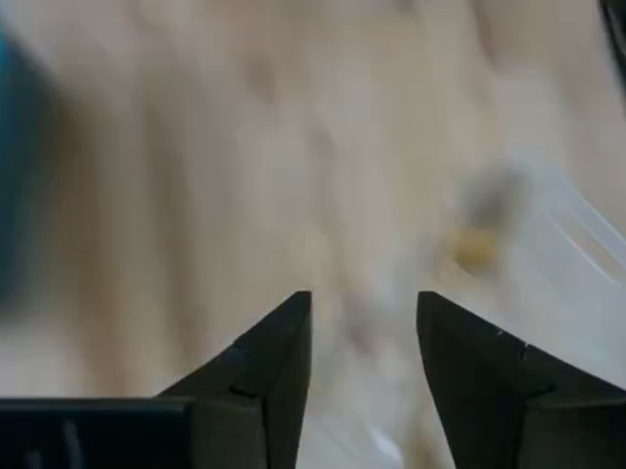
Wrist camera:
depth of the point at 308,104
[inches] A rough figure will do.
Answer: Maybe 11 in.
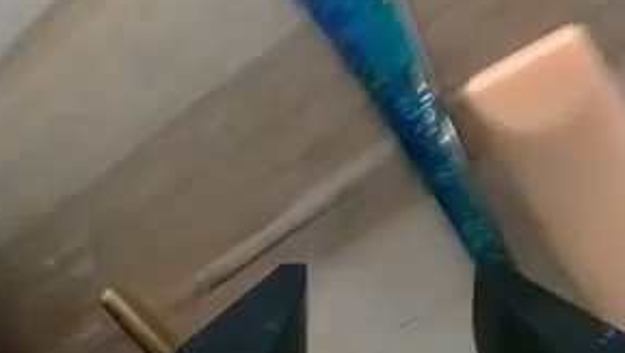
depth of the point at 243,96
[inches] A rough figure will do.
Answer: Maybe 5 in.
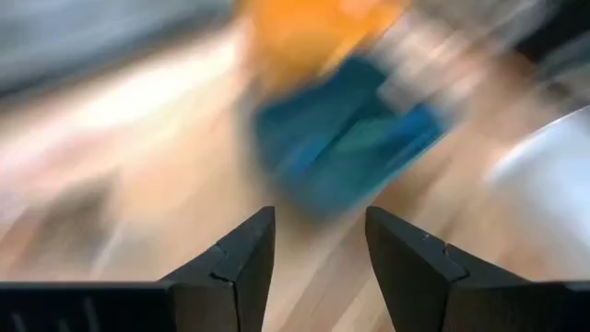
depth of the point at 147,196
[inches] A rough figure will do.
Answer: Maybe 11 in.
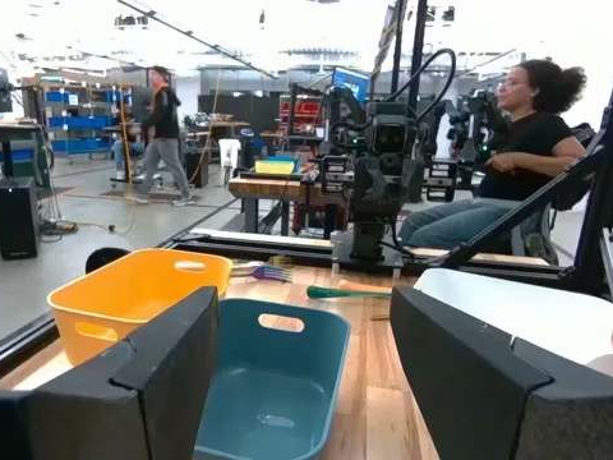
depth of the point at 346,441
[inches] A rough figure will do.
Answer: Maybe 14 in.
